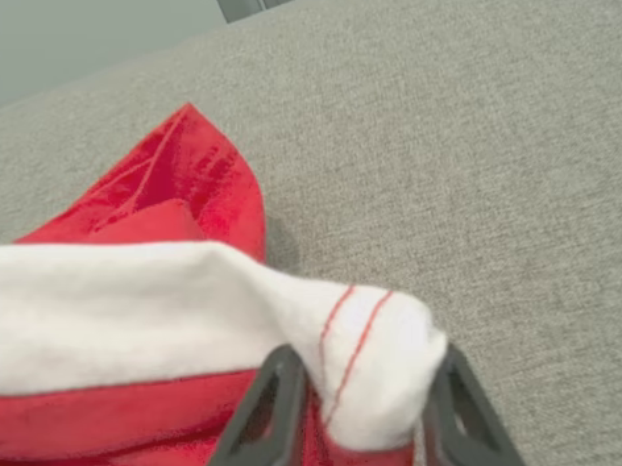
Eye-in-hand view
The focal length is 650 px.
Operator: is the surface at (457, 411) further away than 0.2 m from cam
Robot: no
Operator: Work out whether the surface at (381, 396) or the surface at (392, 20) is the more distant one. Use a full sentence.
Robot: Of the pair the surface at (381, 396) and the surface at (392, 20), the one farther out is the surface at (392, 20).
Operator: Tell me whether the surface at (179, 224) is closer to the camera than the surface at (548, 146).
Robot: yes
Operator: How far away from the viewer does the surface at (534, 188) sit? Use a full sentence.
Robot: Seen from the camera, the surface at (534, 188) lies at a depth of 0.186 m.
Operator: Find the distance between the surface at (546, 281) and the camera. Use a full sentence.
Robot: The camera depth at the surface at (546, 281) is 0.162 m.
